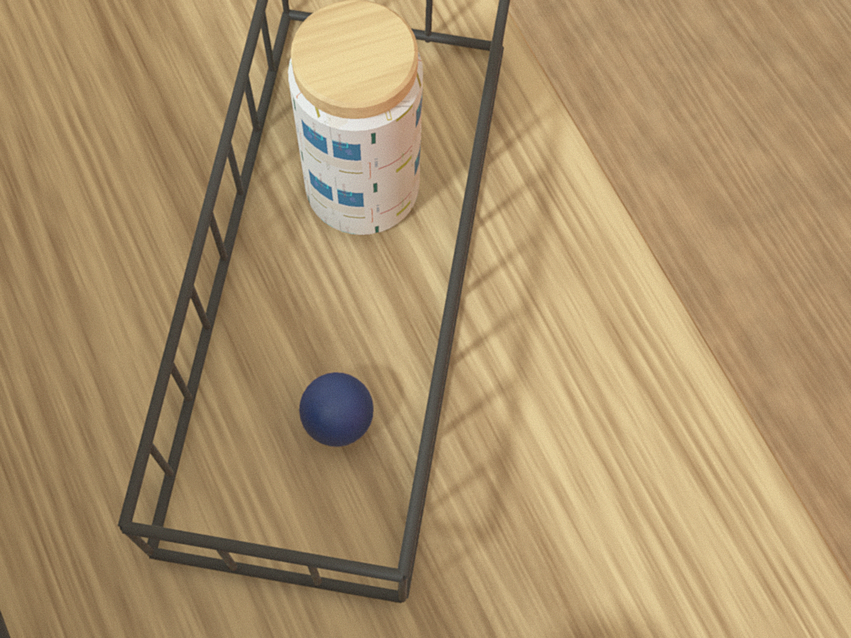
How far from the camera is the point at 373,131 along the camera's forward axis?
0.64 metres

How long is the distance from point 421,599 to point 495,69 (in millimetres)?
309

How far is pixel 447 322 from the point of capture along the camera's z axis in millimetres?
659

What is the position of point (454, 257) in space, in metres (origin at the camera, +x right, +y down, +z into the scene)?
(0.016, -0.034, 0.674)

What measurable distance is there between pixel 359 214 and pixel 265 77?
13.8 centimetres

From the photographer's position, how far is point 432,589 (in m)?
0.69

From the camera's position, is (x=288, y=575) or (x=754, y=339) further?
(x=754, y=339)

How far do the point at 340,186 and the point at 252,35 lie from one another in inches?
4.29

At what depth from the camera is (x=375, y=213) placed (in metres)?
0.73

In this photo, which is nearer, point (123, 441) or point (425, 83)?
point (123, 441)

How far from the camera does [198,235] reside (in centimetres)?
67.5

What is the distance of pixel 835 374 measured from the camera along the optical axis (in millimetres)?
1630

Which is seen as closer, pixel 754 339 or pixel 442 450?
pixel 442 450

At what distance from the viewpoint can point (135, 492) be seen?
0.62 m

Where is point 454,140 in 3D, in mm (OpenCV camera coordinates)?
(19, -116, 790)

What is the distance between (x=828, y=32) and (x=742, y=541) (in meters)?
1.32

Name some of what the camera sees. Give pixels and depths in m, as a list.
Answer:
- ball (336, 409): 0.679 m

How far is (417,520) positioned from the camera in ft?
2.04
